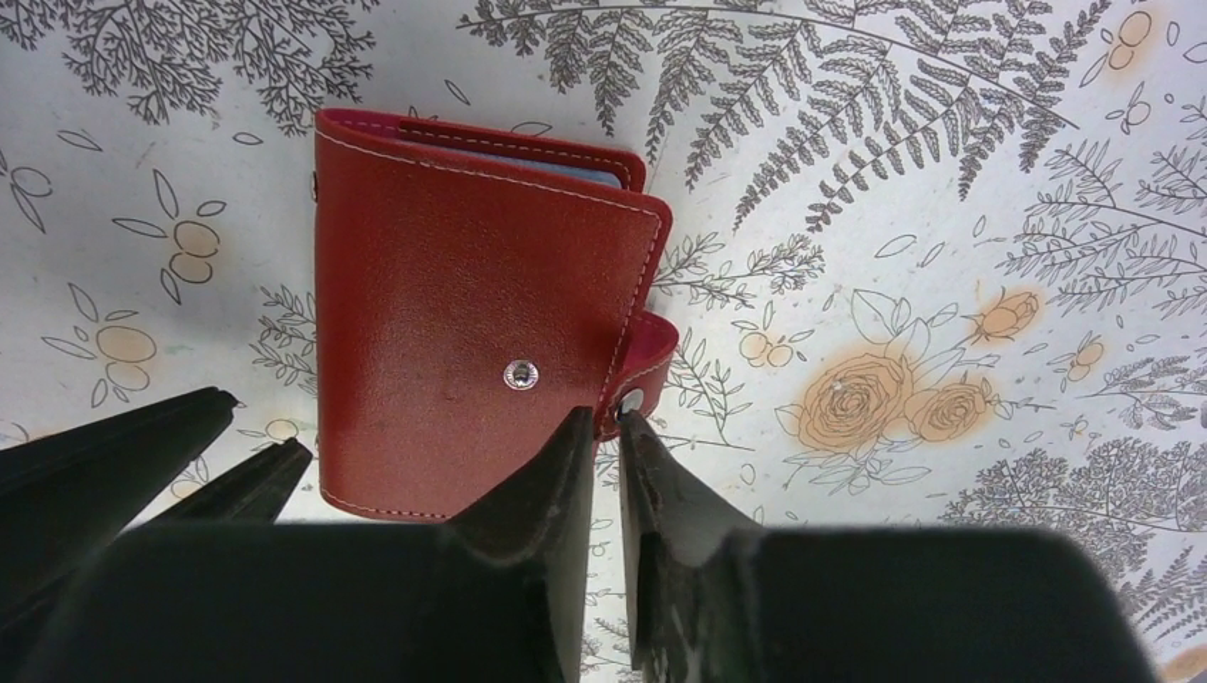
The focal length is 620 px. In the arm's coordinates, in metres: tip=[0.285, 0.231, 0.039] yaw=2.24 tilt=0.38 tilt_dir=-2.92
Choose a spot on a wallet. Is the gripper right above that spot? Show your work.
Wallet: pixel (491, 231)
Spot straight below the gripper: (598, 396)
Error right in the image ≈ -0.022 m
Error up in the image ≈ 0.046 m
Image right, in the arm's axes = (cos(yaw), sin(yaw)) = (cos(2.24), sin(2.24)) = (-0.620, 0.784)
Image up, in the arm's axes = (-sin(yaw), cos(yaw)) = (-0.784, -0.620)
Move = error right × image right + error up × image up = -0.022 × (-0.620, 0.784) + 0.046 × (-0.784, -0.620) = (-0.022, -0.046) m
Target = tip + move = (0.285, 0.231) + (-0.022, -0.046) = (0.263, 0.185) m
Length of the move = √((-0.022)² + (-0.046)²) = 0.051 m
Lined up (within 0.02 m)? 0.051 ≥ 0.02, so no
